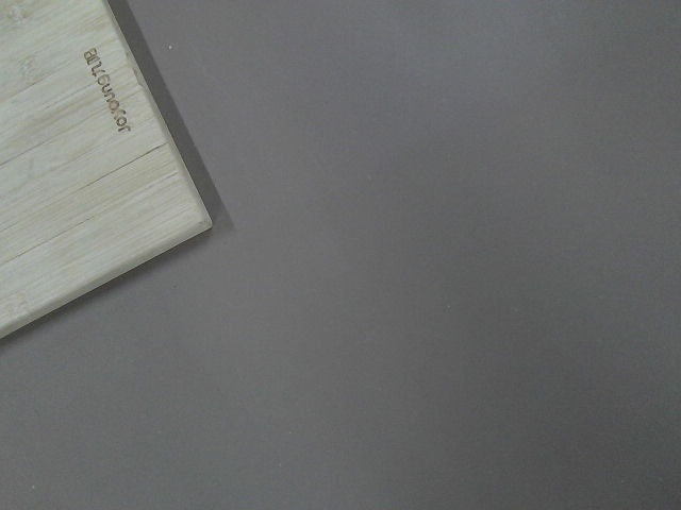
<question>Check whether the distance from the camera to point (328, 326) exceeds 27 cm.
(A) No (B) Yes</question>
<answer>(B) Yes</answer>
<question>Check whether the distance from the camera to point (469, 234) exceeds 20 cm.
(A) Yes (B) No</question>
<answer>(A) Yes</answer>
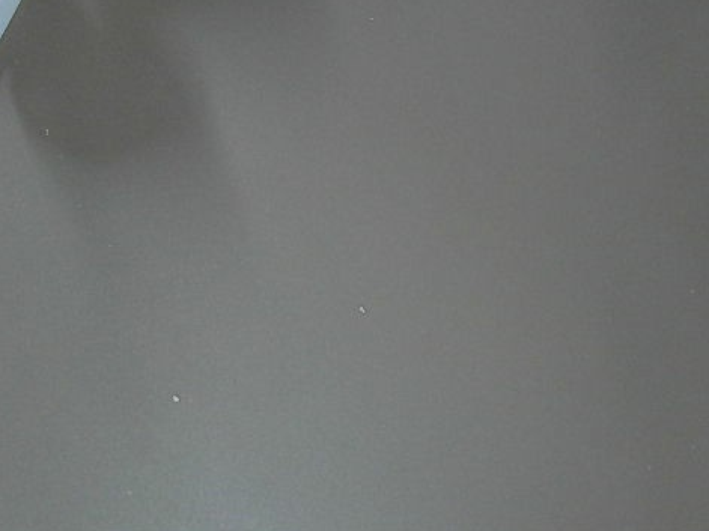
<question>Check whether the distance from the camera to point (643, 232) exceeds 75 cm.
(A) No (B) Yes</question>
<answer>(A) No</answer>
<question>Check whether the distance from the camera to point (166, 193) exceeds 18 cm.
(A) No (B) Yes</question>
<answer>(B) Yes</answer>
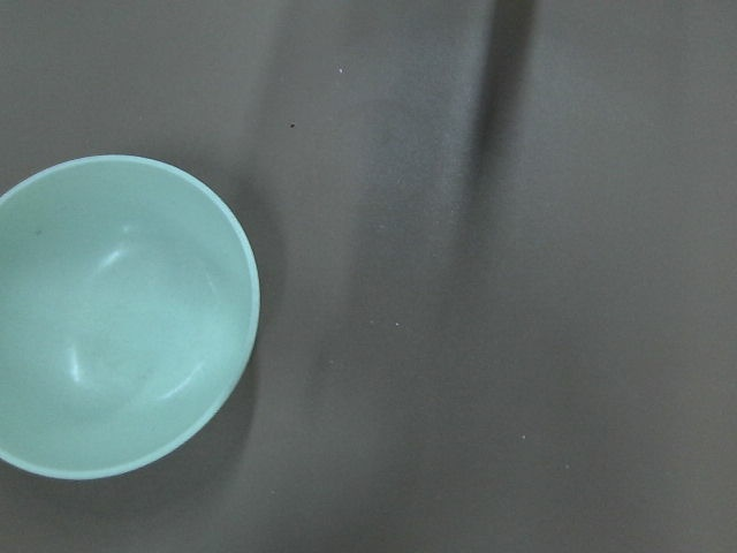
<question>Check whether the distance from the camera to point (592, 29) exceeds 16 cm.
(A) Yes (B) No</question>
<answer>(A) Yes</answer>
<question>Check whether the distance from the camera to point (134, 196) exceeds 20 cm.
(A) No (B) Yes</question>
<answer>(B) Yes</answer>
